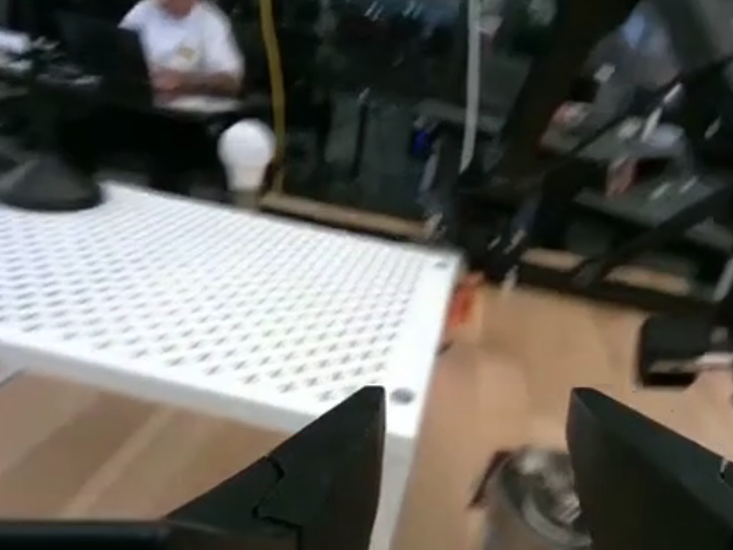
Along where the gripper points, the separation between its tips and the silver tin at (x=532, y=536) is 4 in.
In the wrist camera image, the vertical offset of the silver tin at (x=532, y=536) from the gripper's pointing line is 5 in down.
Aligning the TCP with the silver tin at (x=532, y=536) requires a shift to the right.
